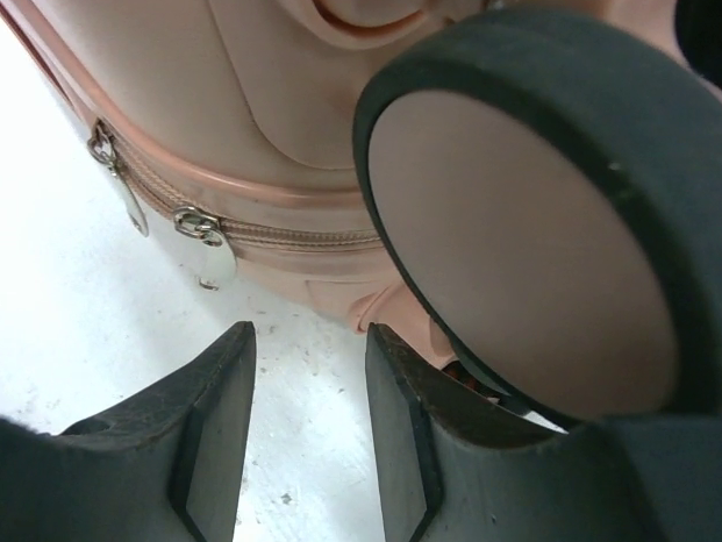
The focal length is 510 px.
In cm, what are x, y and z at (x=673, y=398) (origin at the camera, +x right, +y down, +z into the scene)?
(4.0, 1.6, 6.7)

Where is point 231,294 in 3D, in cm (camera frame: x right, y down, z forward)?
(-6.5, 1.2, 25.1)

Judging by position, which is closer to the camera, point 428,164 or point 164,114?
point 428,164

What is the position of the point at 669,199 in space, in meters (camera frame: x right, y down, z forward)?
(0.033, -0.008, 0.057)

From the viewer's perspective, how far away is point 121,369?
239 mm

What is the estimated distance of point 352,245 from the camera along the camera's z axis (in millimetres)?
135

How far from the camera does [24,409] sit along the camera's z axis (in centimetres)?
23.2

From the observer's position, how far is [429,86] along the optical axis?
6.8 centimetres

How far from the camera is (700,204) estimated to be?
0.06m

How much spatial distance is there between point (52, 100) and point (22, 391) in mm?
189

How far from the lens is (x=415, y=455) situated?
0.07 meters

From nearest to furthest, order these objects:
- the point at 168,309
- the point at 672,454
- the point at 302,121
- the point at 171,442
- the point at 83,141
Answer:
the point at 672,454 < the point at 171,442 < the point at 302,121 < the point at 168,309 < the point at 83,141

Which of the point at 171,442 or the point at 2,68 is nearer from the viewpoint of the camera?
the point at 171,442

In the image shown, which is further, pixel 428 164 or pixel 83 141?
pixel 83 141

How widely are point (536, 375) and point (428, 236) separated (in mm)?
29

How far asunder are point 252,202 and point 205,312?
0.467 ft

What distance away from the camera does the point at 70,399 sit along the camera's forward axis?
234 mm

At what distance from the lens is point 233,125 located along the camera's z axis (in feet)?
0.34

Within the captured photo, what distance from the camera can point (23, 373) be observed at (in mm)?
240

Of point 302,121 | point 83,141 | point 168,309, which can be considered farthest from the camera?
point 83,141

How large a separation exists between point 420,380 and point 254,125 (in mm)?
61

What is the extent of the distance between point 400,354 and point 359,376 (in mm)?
119

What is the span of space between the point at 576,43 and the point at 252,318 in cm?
20.7
